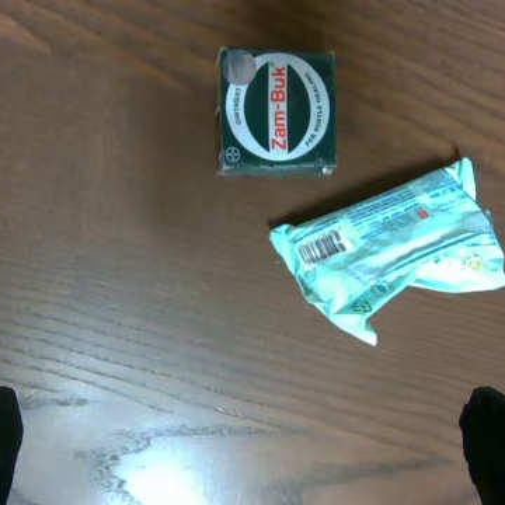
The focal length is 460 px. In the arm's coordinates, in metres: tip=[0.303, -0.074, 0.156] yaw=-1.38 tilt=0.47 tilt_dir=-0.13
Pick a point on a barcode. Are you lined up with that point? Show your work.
Barcode: pixel (324, 246)
Going straight down, the gripper lands at: (189, 309)
Offset right in the image: about 0.069 m
Offset up in the image: about 0.037 m
Image right, in the arm's axes = (cos(yaw), sin(yaw)) = (cos(-1.38), sin(-1.38)) = (0.190, -0.982)
Image up, in the arm's axes = (-sin(yaw), cos(yaw)) = (0.982, 0.190)
Move = offset right * image right + offset up * image up = 0.069 * (0.190, -0.982) + 0.037 * (0.982, 0.190) = (0.049, -0.061) m
Target = tip + move = (0.303, -0.074) + (0.049, -0.061) = (0.352, -0.135) m
Length of the move = sqrt(0.049^2 + (-0.061)^2) = 0.078 m
Lined up (within 0.02 m)? 0.078 >= 0.02, so no
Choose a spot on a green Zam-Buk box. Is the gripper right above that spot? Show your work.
Green Zam-Buk box: pixel (278, 83)
Going straight down, the gripper lands at: (189, 309)
Offset right in the image: about 0.042 m
Offset up in the image: about 0.121 m
Image right, in the arm's axes = (cos(yaw), sin(yaw)) = (cos(-1.38), sin(-1.38)) = (0.190, -0.982)
Image up, in the arm's axes = (-sin(yaw), cos(yaw)) = (0.982, 0.190)
Move = offset right * image right + offset up * image up = 0.042 * (0.190, -0.982) + 0.121 * (0.982, 0.190) = (0.127, -0.018) m
Target = tip + move = (0.303, -0.074) + (0.127, -0.018) = (0.430, -0.092) m
Length of the move = sqrt(0.127^2 + (-0.018)^2) = 0.128 m
Lined up (within 0.02 m)? 0.128 >= 0.02, so no
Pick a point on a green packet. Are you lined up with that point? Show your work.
Green packet: pixel (408, 239)
Going straight down, the gripper lands at: (189, 309)
Offset right in the image: about 0.112 m
Offset up in the image: about 0.042 m
Image right, in the arm's axes = (cos(yaw), sin(yaw)) = (cos(-1.38), sin(-1.38)) = (0.190, -0.982)
Image up, in the arm's axes = (-sin(yaw), cos(yaw)) = (0.982, 0.190)
Move = offset right * image right + offset up * image up = 0.112 * (0.190, -0.982) + 0.042 * (0.982, 0.190) = (0.063, -0.102) m
Target = tip + move = (0.303, -0.074) + (0.063, -0.102) = (0.366, -0.176) m
Length of the move = sqrt(0.063^2 + (-0.102)^2) = 0.120 m
Lined up (within 0.02 m)? 0.120 >= 0.02, so no
